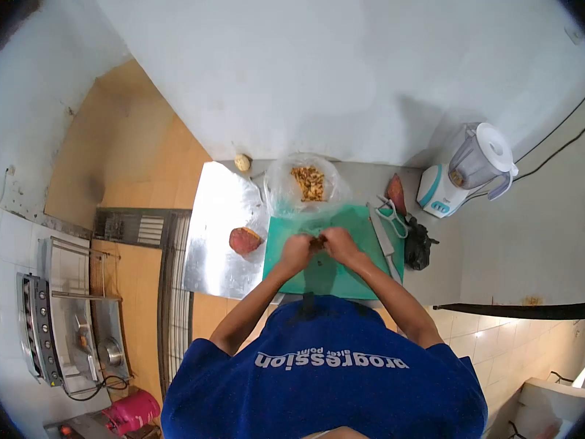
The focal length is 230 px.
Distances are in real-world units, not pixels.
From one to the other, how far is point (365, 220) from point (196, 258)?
0.591 metres

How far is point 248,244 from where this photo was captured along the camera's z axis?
2.205 ft

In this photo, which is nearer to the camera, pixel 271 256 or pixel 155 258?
pixel 271 256

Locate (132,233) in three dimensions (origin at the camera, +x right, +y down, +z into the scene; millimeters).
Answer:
(-1610, 137, 1828)

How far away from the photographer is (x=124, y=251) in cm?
170.1

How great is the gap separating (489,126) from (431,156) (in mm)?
309

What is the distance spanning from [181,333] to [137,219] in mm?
1190

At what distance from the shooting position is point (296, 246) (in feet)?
1.855

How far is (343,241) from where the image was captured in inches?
21.95

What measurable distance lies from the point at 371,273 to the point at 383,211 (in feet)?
0.927

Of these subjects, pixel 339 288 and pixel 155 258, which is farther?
pixel 155 258

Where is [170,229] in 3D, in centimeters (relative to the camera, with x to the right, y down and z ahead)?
(-100.6, 8.1, 164.8)

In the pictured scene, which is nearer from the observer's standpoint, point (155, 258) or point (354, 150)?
point (354, 150)

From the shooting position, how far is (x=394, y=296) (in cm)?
44.5

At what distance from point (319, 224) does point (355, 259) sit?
20.4 cm

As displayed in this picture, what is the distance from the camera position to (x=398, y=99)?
47.3 cm

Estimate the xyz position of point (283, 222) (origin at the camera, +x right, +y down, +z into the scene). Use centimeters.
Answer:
(-3.0, 1.0, 71.9)

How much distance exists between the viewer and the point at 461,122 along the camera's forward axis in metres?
0.465

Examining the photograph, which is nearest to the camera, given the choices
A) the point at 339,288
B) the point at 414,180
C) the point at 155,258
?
the point at 339,288

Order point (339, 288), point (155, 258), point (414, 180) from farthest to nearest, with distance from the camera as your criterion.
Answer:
point (155, 258)
point (414, 180)
point (339, 288)

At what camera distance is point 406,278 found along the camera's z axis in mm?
801

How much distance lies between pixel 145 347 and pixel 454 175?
7.482 feet

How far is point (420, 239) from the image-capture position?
62.2cm
